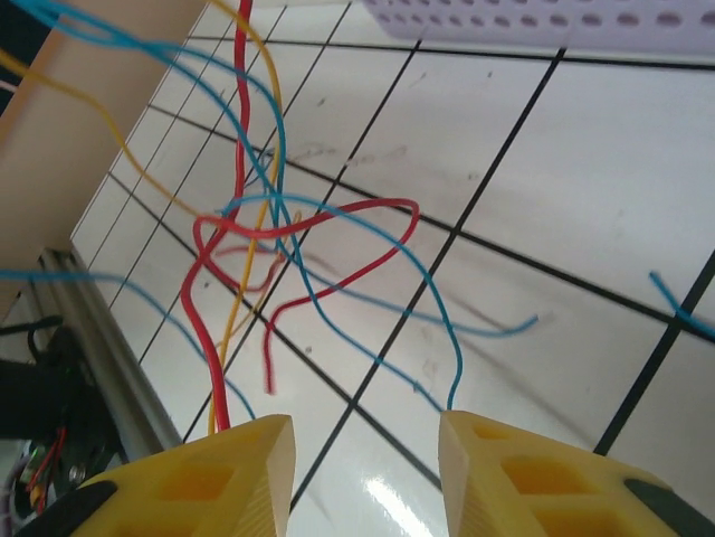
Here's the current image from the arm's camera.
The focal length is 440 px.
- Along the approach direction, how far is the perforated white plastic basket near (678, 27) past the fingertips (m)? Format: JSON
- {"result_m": 0.125}
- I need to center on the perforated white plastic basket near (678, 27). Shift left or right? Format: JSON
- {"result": "right"}
